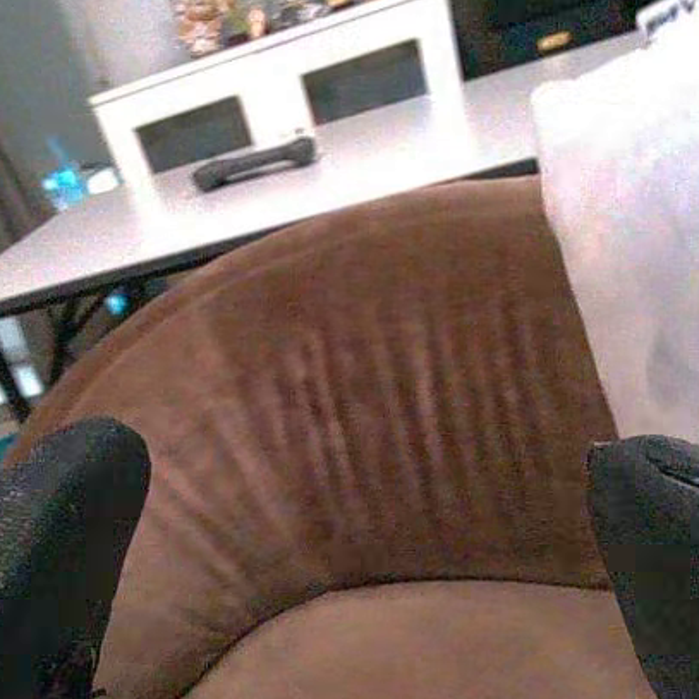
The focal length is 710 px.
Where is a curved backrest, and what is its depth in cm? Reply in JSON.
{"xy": [364, 399], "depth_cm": 68.7}
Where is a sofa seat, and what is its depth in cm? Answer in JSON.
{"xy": [414, 698], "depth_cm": 61.0}
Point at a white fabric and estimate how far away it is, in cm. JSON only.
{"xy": [696, 158], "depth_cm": 26.9}
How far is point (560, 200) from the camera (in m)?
0.344
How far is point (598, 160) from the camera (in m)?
0.315
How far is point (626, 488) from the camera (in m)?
0.091
